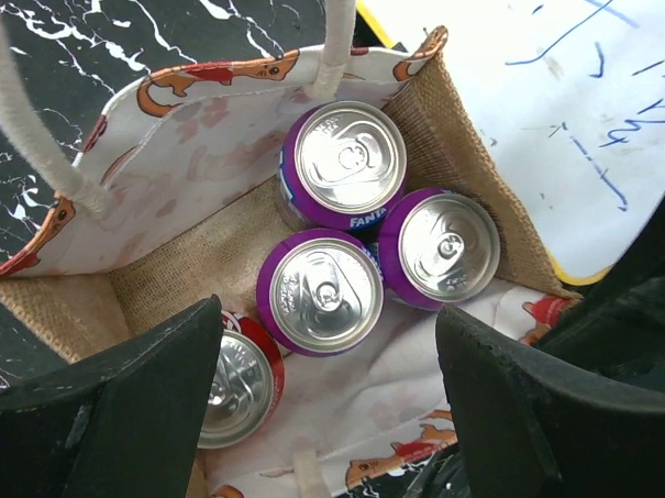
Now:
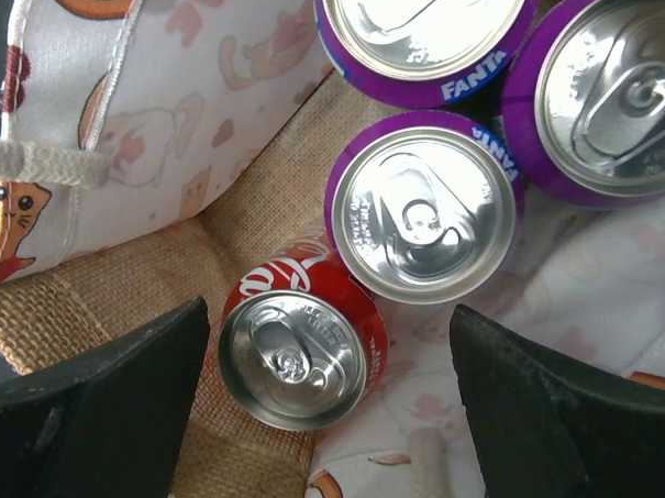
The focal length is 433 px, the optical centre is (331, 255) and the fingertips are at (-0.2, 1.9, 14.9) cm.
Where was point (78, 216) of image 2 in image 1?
[73, 238]
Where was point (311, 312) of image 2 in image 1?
[239, 349]
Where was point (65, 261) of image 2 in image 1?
[43, 274]
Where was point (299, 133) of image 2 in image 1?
[218, 226]
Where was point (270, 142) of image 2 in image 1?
[193, 227]
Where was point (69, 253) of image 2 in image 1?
[52, 266]
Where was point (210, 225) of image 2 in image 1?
[116, 285]
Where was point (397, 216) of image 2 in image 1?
[313, 290]
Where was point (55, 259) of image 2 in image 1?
[43, 269]
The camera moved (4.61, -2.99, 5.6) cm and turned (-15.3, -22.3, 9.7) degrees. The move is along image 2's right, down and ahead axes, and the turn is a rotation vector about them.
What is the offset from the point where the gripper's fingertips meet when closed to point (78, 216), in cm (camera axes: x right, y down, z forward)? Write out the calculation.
Match in image 1: (73, 238)
Lens distortion: small
With the camera's turn undone = (73, 238) rotated by (15.3, 22.3, -9.7) degrees = (253, 155)
Shift in x = 253 − 78 = 175 px
Pixels from centre = 253 − 331 = -78 px
Depth = (focal length × move right − pixels from centre × move ahead) ÷ shift = (433 × 4.61 − (-78) × 5.6) ÷ 175 = (1996.13 − (-436.8)) ÷ 175 = 2432.93 ÷ 175 = 13.9 cm
Right of the camera = (x − centre x) × depth ÷ focal length = (78 − 331) × 13.9 ÷ 433 = -8.1 cm
Down from the camera = (y − centre y) × depth ÷ focal length = (216 − 255) × 13.9 ÷ 433 = -1.3 cm
Offset = (right, down, depth) − fingertips = (-8.1, -1.3, 13.9) − (-0.2, 1.9, 14.9) = (-7.9, -3.2, -1.0) cm
If I closed now, would that point be between the fingertips? no
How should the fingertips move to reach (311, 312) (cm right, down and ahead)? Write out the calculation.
Match in image 1: (239, 349)
Lens distortion: small
With the camera's turn undone = (239, 349) rotated by (15.3, 22.3, -9.7) degrees = (417, 230)
Shift in x = 417 − 311 = 106 px
Pixels from centre = 417 − 331 = 86 px
Depth = (focal length × move right − pixels from centre × move ahead) ÷ shift = (433 × 4.61 − 86 × 5.6) ÷ 106 = (1996.13 − 481.6) ÷ 106 = 1514.53 ÷ 106 = 14.3 cm
Right of the camera = (x − centre x) × depth ÷ focal length = (311 − 331) × 14.3 ÷ 433 = -0.7 cm
Down from the camera = (y − centre y) × depth ÷ focal length = (312 − 255) × 14.3 ÷ 433 = 1.9 cm
Offset = (right, down, depth) − fingertips = (-0.7, 1.9, 14.3) − (-0.2, 1.9, 14.9) = (-0.5, 0.0, -0.6) cm
If I closed now, would that point be between the fingertips? yes
